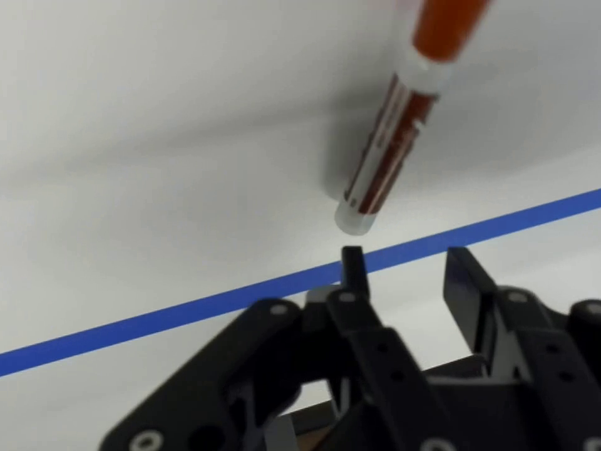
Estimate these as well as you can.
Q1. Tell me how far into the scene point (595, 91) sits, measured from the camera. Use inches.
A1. about 8.2 in

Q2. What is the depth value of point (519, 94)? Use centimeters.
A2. about 19.8 cm

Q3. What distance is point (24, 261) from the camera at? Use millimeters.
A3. about 198 mm

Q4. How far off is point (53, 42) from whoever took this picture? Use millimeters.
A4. about 134 mm

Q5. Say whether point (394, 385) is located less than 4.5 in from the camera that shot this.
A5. yep

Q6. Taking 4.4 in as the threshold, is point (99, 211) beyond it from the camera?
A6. yep

